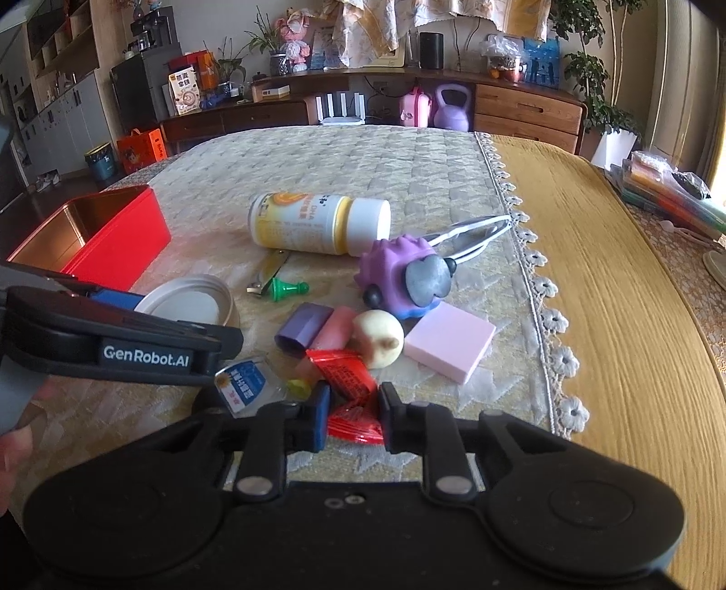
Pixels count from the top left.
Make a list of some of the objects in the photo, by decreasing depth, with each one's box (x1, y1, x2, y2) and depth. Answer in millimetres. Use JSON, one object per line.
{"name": "red box", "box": [117, 128, 167, 174], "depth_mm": 1820}
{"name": "red box", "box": [168, 50, 208, 73], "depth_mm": 1596}
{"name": "purple kettlebell", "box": [434, 84, 471, 132], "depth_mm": 1330}
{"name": "white cable", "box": [423, 215, 512, 264], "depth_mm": 266}
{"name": "white yellow bottle", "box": [248, 192, 391, 256], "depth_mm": 229}
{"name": "round white lid", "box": [346, 198, 391, 256], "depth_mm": 223}
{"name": "green game pawn", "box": [270, 277, 309, 302], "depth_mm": 222}
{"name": "red box", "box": [8, 185, 171, 291], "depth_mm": 221}
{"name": "round white lid", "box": [135, 275, 232, 325], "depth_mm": 204}
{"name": "purple block", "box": [275, 302, 334, 358], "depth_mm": 185}
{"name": "pink square block", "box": [403, 302, 496, 384], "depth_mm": 181}
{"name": "purple sheep toy", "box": [354, 235, 456, 321], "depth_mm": 177}
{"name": "cream colored ball", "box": [348, 310, 404, 369], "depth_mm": 169}

